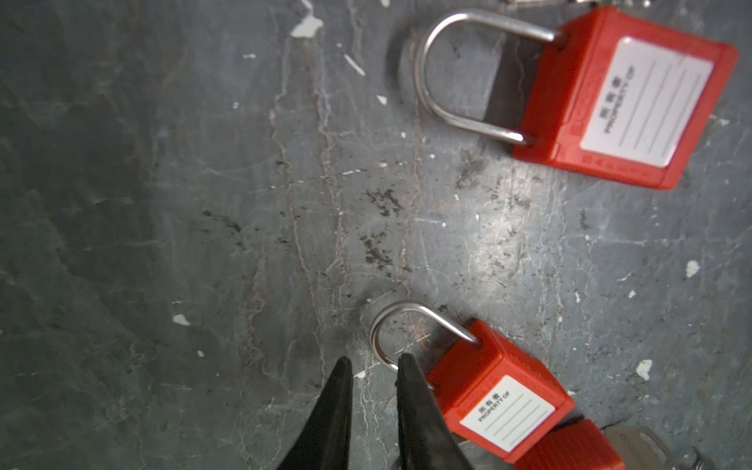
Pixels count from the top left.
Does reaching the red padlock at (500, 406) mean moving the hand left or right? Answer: right
